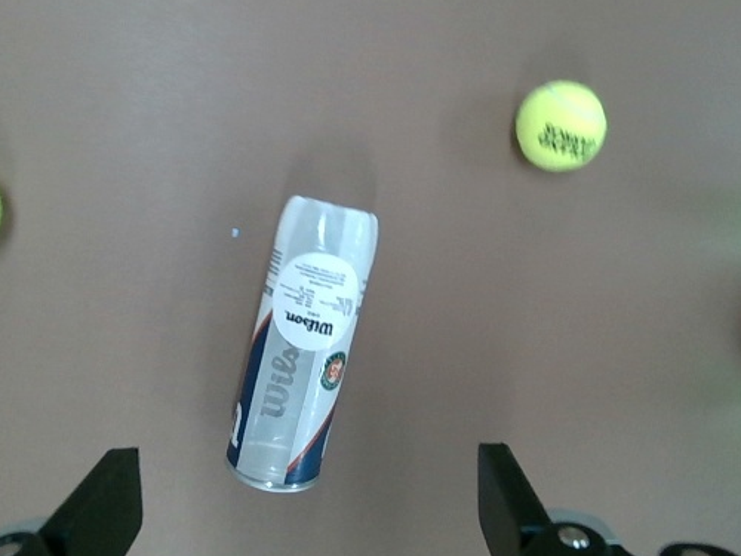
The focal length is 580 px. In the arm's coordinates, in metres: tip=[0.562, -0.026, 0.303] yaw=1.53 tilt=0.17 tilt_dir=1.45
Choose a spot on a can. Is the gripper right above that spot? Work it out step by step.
Can: pixel (325, 242)
Where the gripper would land: (270, 283)
Offset right in the picture ~ 0.039 m
Offset up in the picture ~ 0.031 m
Picture right, in the arm's axes = (cos(yaw), sin(yaw)) = (cos(1.53), sin(1.53)) = (0.041, 0.999)
Picture up, in the arm's axes = (-sin(yaw), cos(yaw)) = (-0.999, 0.041)
Move = offset right * picture right + offset up * picture up = 0.039 * (0.041, 0.999) + 0.031 * (-0.999, 0.041) = (-0.029, 0.040) m
Target = tip + move = (0.562, -0.026) + (-0.029, 0.040) = (0.533, 0.014) m
Distance to move = sqrt((-0.029)**2 + 0.040**2) = 0.049 m
Lined up (within 0.02 m)? 0.049 >= 0.02, so no
